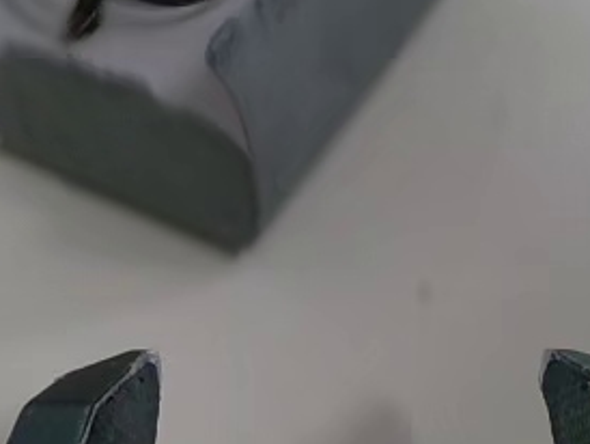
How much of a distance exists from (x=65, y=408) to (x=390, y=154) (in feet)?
0.328

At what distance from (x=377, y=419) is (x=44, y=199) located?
0.073 meters

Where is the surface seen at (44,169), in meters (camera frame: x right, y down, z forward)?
(-0.047, -0.010, 0.159)

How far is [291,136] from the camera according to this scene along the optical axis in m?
0.152

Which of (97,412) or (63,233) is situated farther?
(63,233)

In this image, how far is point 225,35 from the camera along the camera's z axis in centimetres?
13.4

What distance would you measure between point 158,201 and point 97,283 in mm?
19

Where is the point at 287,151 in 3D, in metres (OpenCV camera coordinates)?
(-0.001, -0.012, 0.151)

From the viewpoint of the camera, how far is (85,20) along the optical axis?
0.189m

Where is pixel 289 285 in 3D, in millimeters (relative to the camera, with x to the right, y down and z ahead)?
(-1, 11, 143)

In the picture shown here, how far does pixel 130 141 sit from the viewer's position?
145mm

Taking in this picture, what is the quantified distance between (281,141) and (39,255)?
0.046 meters

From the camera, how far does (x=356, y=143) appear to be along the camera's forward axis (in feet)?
0.543

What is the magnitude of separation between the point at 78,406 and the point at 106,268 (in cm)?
6.8

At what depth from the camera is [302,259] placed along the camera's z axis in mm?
147

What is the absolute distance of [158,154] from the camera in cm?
14.4

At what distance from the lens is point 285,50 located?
0.147m

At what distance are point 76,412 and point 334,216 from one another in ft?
0.274

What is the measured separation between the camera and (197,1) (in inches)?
7.67

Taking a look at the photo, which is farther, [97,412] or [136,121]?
[136,121]
